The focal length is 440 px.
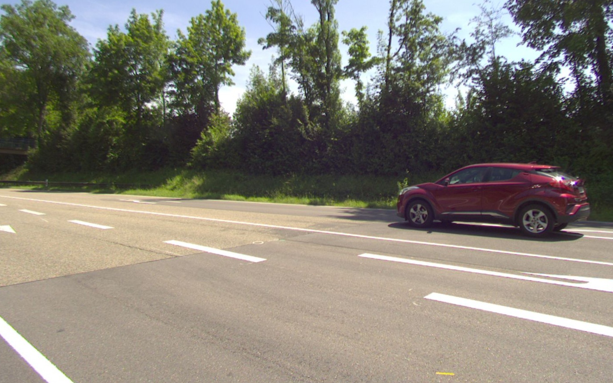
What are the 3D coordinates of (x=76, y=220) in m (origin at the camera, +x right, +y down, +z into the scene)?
(-6.90, 0.85, 13.62)

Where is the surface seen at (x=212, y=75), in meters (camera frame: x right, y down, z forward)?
(-7.62, -9.22, 35.91)

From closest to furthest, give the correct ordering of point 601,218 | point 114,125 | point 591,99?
point 601,218
point 591,99
point 114,125

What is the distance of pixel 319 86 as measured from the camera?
27.4m

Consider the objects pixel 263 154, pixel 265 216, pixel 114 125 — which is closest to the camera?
pixel 265 216

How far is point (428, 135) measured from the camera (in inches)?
835

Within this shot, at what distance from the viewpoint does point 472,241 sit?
860 centimetres

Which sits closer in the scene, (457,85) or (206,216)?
(206,216)

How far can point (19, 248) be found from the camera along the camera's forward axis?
8.82 meters

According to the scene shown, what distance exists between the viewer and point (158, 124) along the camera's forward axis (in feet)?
133

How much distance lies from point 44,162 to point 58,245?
52.0m

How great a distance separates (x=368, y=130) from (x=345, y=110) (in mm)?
4859

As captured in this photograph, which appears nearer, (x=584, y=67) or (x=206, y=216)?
(x=206, y=216)

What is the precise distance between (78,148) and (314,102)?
30.7 meters

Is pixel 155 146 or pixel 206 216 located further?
pixel 155 146

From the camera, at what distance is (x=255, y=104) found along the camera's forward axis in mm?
29106

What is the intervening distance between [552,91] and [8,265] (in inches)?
787

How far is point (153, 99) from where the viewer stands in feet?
136

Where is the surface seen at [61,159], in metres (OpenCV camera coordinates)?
(-27.58, -3.57, 50.77)

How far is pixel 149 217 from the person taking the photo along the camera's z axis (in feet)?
46.9

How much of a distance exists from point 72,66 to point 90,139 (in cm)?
1005

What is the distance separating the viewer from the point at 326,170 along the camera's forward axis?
2527 centimetres

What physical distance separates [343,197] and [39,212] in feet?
42.7
